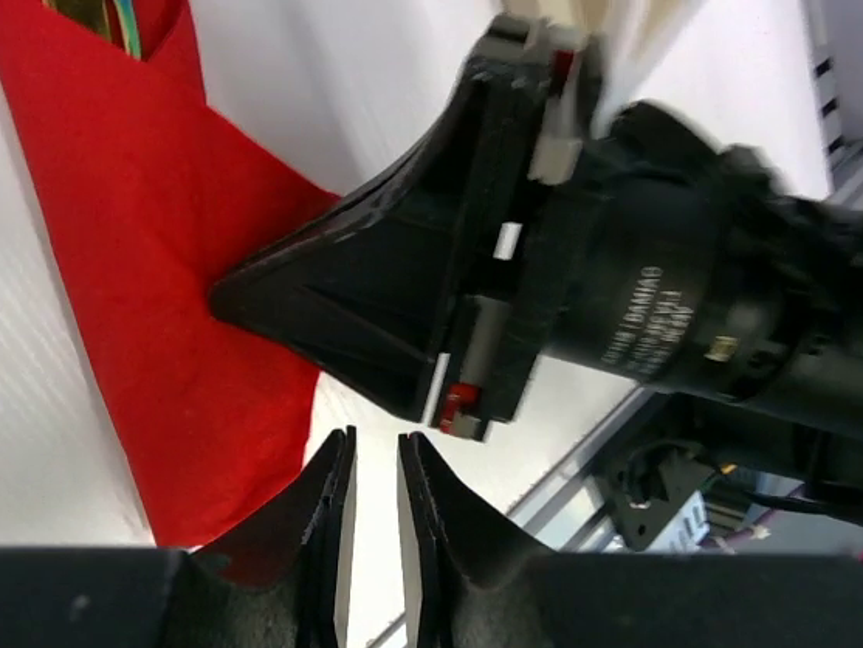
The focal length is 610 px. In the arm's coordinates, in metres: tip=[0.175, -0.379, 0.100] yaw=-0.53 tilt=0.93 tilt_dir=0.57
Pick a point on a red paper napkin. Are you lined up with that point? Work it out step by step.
Red paper napkin: at (158, 194)
Where the gripper would land if lowered straight down: (257, 410)
Gap right in the image: about -0.034 m
Gap up in the image: about 0.070 m
Image right, in the arm's axes = (cos(yaw), sin(yaw)) = (cos(-0.53), sin(-0.53)) = (0.863, -0.506)
Image up, in the arm's axes = (-sin(yaw), cos(yaw)) = (0.506, 0.863)
Move = gap right * image right + gap up * image up = -0.034 * (0.863, -0.506) + 0.070 * (0.506, 0.863) = (0.006, 0.078) m
New position = tip + move = (0.175, -0.379) + (0.006, 0.078) = (0.181, -0.301) m
Distance to move = sqrt(0.006^2 + 0.078^2) = 0.078 m
Lined up (within 0.02 m)? 0.078 >= 0.02, so no
